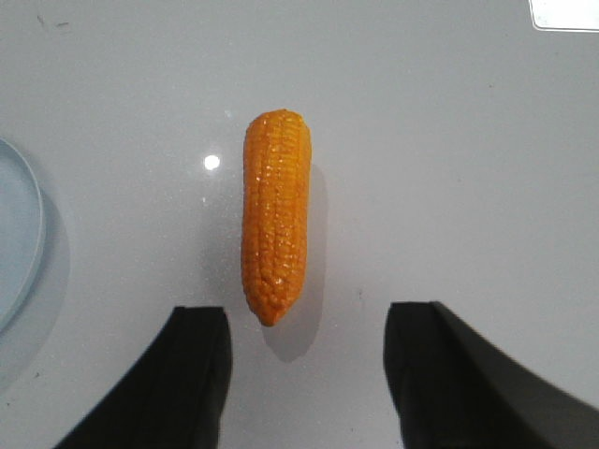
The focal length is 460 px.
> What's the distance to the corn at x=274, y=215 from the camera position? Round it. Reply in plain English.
I'd say 11 inches.
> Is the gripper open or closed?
Open
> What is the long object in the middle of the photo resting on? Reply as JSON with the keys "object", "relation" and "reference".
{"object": "corn", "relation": "on", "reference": "grey surface"}
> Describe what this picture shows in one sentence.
An orange-yellow, bumpy object that looks like an ear of corn lies on a plain grey surface, with two dark gripper fingers at the bottom and part of a pale round object at the left edge.
